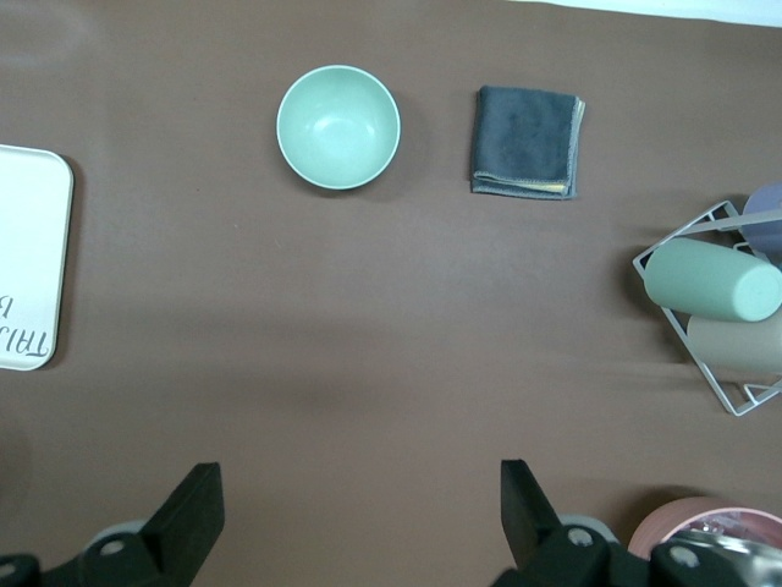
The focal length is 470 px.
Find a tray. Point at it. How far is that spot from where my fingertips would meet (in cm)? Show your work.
Where the fingertips would meet: pixel (362, 467), depth ≈ 16.4 cm
Tray: pixel (37, 180), depth ≈ 56.6 cm
Ahead = object depth - fingertip depth = 56.6 - 16.4 = 40.2 cm
Right of the fingertips ≈ -42.0 cm
Down from the fingertips ≈ -19.9 cm
Distance = √(ahead² + right² + down²) = √(40.2² + (-42.0)² + (-19.9)²) = 61.4 cm
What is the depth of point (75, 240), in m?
0.573
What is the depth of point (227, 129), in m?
0.568
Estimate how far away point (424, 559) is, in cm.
58.1
